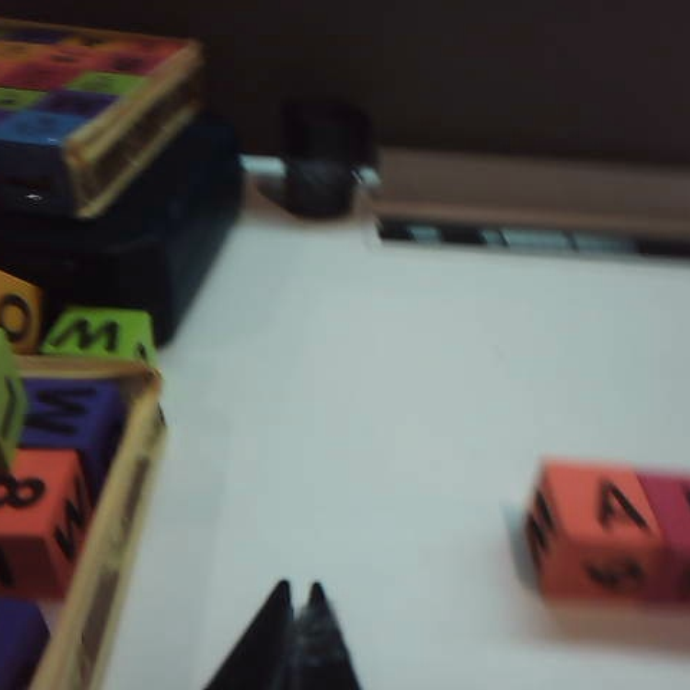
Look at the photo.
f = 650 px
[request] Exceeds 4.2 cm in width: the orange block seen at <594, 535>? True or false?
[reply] true
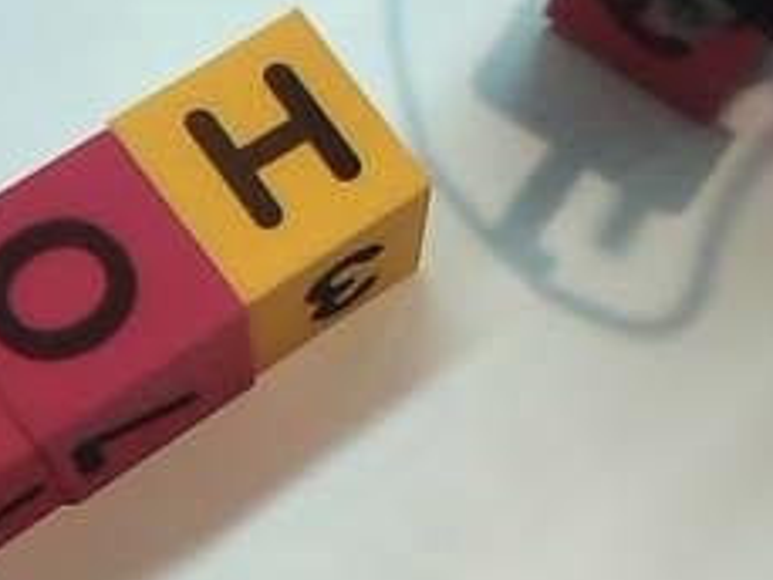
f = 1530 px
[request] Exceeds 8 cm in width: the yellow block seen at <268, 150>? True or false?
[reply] false
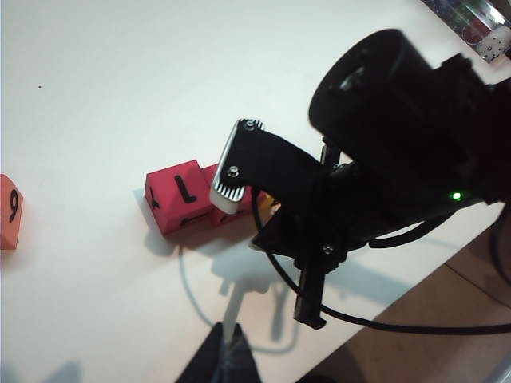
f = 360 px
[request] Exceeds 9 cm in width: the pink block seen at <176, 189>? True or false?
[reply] false
